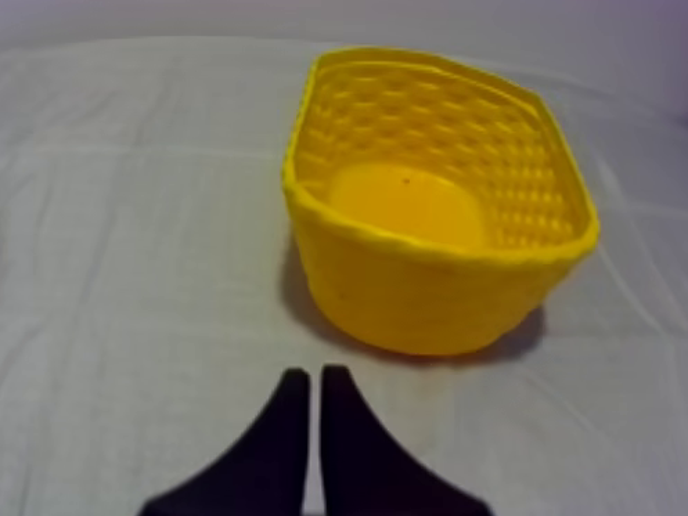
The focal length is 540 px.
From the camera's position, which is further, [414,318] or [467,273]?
[414,318]

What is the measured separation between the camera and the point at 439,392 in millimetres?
309

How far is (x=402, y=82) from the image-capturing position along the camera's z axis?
16.02 inches

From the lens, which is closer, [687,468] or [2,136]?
[687,468]

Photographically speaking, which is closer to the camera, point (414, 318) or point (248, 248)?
point (414, 318)

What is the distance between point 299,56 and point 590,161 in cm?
34.7

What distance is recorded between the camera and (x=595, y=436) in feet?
0.985

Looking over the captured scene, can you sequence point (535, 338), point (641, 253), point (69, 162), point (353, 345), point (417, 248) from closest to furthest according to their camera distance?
point (417, 248) < point (353, 345) < point (535, 338) < point (69, 162) < point (641, 253)

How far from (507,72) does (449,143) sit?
0.881 ft

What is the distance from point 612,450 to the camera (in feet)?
0.964

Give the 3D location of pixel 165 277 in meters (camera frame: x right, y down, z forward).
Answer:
(-0.115, 0.012, 0.335)

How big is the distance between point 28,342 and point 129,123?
23.9 centimetres

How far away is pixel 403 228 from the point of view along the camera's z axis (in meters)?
0.406

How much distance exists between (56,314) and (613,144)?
0.604m

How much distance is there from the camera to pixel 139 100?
47.7 centimetres

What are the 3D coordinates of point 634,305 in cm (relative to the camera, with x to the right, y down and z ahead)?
(23.7, 3.8, 39.1)

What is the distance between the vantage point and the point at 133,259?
1.118ft

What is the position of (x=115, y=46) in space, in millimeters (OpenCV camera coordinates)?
(-266, -248, 553)

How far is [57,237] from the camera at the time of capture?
0.343 metres

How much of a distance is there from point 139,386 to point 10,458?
0.086m

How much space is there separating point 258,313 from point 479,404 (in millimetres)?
146

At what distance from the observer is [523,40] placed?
0.618m

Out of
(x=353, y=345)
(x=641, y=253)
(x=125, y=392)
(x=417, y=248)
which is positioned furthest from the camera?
(x=641, y=253)
